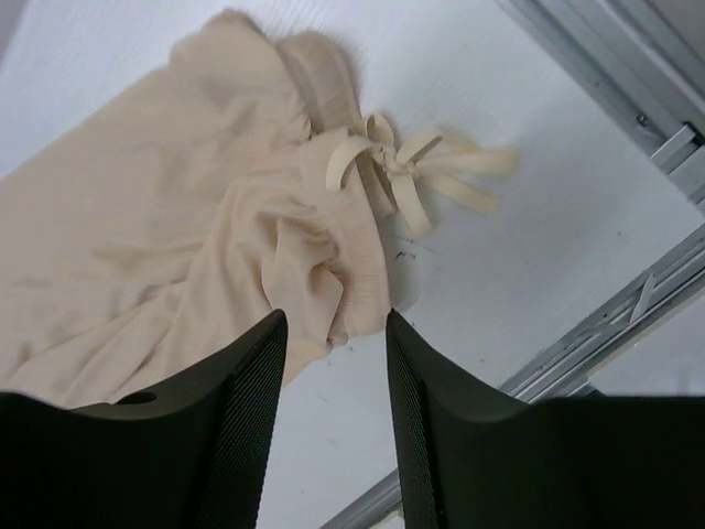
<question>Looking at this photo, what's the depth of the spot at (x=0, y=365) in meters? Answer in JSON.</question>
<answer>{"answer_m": 0.360}</answer>
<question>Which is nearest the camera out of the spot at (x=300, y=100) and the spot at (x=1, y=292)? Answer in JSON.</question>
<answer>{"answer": "spot at (x=300, y=100)"}</answer>
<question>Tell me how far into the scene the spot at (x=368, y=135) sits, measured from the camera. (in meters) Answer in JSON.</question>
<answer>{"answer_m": 0.267}</answer>
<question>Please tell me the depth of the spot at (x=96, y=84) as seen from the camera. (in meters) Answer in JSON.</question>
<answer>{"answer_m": 0.272}</answer>
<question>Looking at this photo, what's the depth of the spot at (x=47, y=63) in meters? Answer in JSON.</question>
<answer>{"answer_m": 0.270}</answer>
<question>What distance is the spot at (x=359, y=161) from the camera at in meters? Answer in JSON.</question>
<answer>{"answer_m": 0.253}</answer>
